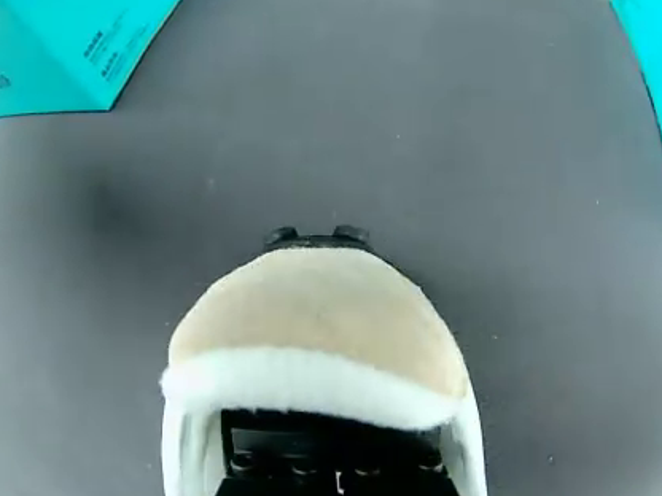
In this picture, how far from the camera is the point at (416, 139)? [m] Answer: about 0.168 m
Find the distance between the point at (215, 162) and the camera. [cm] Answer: about 16.8 cm
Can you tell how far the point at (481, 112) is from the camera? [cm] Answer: about 17.0 cm
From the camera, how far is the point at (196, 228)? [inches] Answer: about 6.4 in
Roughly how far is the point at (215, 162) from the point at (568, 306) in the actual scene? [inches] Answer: about 8.2 in
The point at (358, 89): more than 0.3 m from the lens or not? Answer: no
